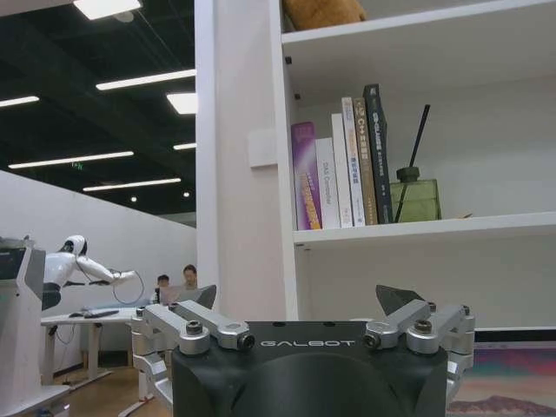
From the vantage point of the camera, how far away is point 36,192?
3679 millimetres

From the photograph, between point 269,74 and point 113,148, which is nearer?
point 269,74

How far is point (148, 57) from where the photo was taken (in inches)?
174.82

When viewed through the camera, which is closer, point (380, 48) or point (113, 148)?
point (380, 48)

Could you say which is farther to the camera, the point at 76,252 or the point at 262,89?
the point at 76,252

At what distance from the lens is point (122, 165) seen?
256.76 inches

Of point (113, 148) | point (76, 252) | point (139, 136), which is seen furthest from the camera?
point (113, 148)

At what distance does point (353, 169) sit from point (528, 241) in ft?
1.367

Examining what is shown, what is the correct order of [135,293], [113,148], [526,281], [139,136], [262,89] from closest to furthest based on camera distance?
1. [526,281]
2. [262,89]
3. [135,293]
4. [139,136]
5. [113,148]

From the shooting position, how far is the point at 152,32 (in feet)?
12.972

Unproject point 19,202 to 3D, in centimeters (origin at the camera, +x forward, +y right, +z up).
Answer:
(347.6, -263.3, 9.9)

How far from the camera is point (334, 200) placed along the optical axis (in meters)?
0.580

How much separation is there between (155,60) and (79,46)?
88.1 centimetres

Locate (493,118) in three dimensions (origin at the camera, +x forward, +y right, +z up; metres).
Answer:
(0.728, 0.467, 0.203)

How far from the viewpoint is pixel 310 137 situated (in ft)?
1.991

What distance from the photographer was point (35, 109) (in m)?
5.137

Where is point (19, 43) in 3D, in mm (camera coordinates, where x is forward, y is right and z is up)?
(3469, -2620, 1721)

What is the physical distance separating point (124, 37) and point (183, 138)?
2.049 meters

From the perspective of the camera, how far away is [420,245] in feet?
2.340

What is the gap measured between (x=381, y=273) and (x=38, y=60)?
4.434 metres

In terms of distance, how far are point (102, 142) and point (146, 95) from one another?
1591 mm

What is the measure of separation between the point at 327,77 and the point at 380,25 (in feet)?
0.505

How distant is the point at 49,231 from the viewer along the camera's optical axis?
3733mm
